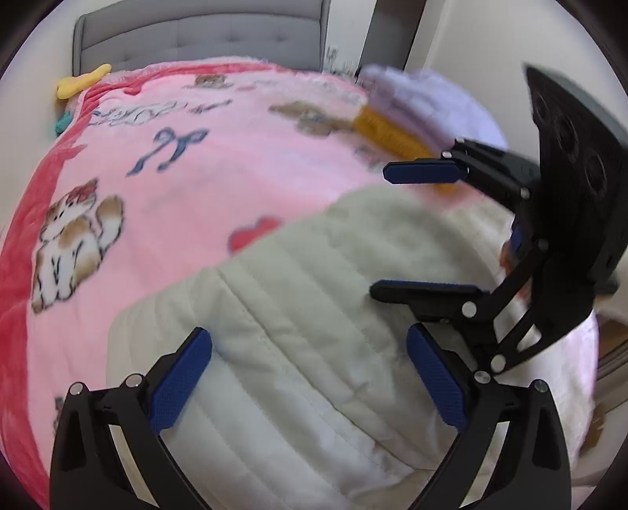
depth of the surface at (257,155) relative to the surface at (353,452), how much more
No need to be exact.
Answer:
0.27 m
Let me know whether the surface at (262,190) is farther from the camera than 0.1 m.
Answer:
Yep
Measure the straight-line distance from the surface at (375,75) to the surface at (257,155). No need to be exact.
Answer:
0.29 m
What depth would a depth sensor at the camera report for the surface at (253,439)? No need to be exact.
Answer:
0.07 m
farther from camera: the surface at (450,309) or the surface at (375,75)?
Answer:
The surface at (375,75)
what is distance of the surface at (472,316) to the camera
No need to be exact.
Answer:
0.08 m
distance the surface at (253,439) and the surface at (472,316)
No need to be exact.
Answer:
0.10 m
